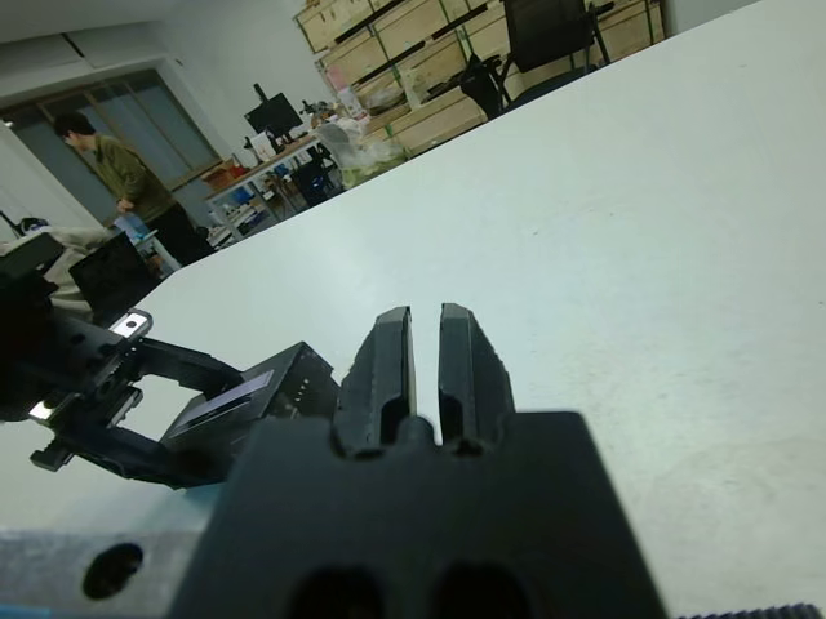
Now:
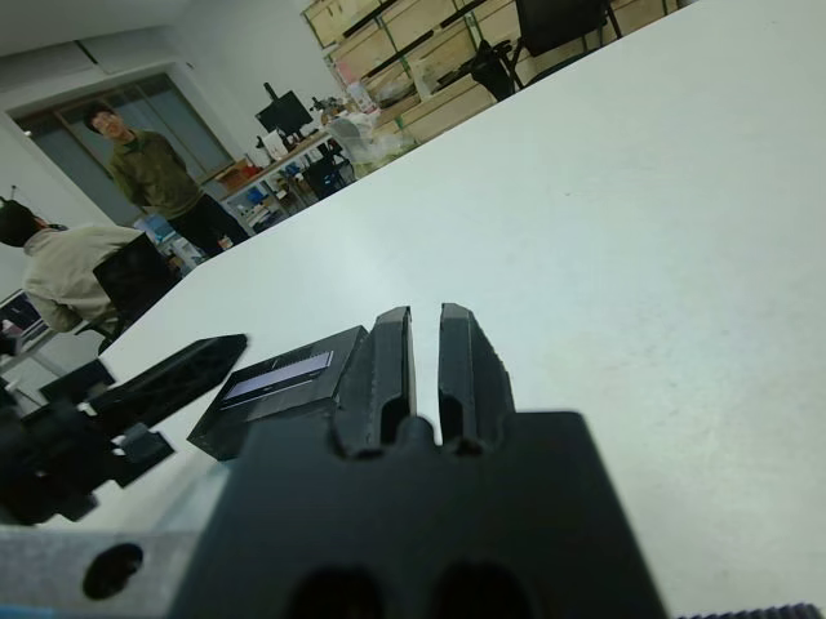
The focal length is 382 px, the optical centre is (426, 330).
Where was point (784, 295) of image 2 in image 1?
[722, 357]
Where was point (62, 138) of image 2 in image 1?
[44, 131]
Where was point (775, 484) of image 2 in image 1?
[696, 552]
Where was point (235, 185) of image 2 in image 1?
[221, 184]
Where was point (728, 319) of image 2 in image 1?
[670, 377]
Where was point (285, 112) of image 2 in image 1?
[275, 114]
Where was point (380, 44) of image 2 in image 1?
[371, 52]
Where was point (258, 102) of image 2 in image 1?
[247, 102]
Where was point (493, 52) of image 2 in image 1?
[483, 66]
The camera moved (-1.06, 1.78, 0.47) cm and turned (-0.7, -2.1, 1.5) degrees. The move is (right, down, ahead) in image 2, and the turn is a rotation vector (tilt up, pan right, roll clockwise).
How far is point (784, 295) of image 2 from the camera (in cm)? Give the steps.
Same point in image 1: (722, 357)
Lens distortion: small
Corrected for the turn = (722, 357) rotated by (0.7, 2.1, -1.5) degrees = (745, 345)
Shift in y = 345 - 295 = 50 px
Pixels from centre = 345 - 330 = 15 px
Depth = (focal length * move down - pixels from centre * move ahead) / shift = (382 * 1.78 - 15 * 0.47) / 50 = (679.96 - 7.05) / 50 = 672.91 / 50 = 13.5 cm
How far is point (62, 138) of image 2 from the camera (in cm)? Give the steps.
Same point in image 1: (44, 131)
Lens distortion: too large to triangulate
Depth by eye ~ 327.2 cm
